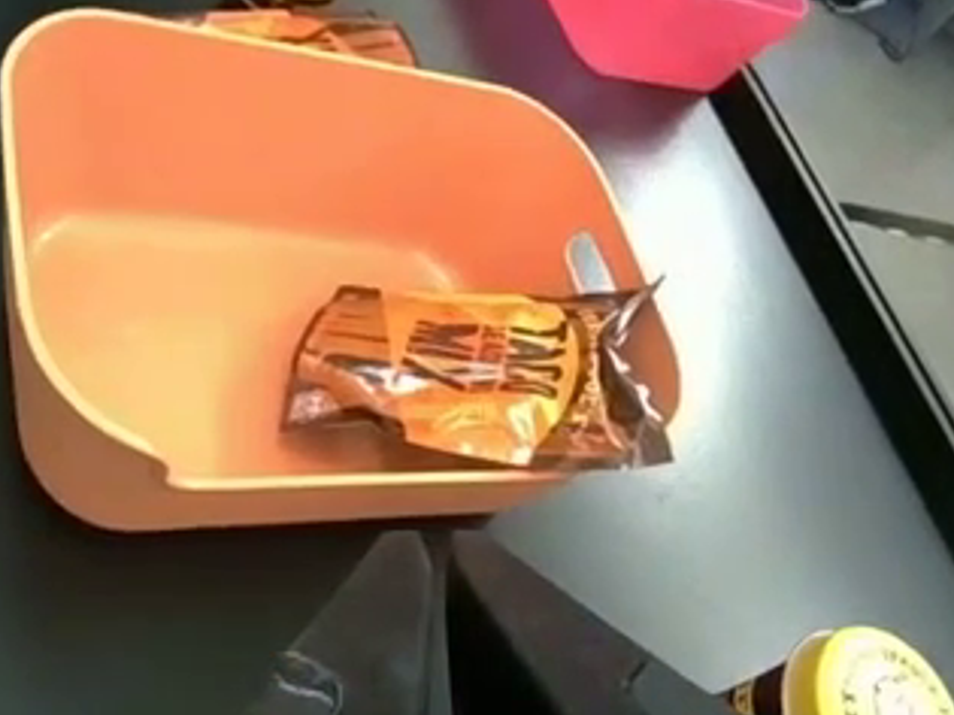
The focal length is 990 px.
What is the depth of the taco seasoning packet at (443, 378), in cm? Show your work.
Actual size ≈ 10.7 cm
Endpoints: (291, 380), (634, 377)
Size in the image = √((634 - 291)² + (380 - 377)²) = 343 px
Depth = focal length · actual size / size in the image = 990 · 10.7 / 343 = 30.9 cm
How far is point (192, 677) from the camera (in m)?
0.278
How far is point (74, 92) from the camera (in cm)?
29.3
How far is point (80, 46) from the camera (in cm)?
28.4
